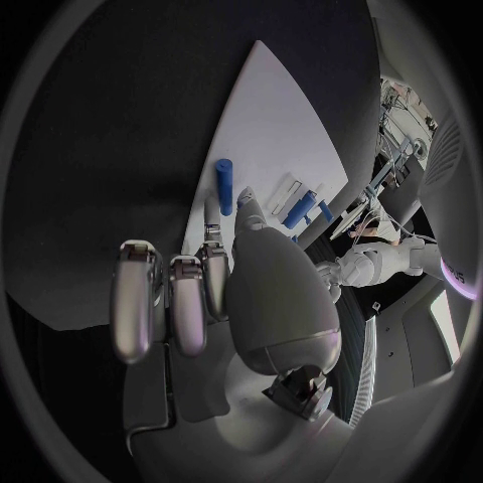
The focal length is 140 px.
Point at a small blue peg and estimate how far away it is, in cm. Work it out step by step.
Position in the image: (225, 186)
Edges: (223, 159), (223, 215)
Span in the image = 215 - 159 = 56 px
Actual span: about 4.8 cm
Distance from the camera = focal length * actual span / span in the image = 140 * 4.8 / 56 = 12.0 cm
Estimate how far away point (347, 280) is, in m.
0.327
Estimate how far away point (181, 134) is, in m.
0.080
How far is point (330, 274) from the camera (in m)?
0.385
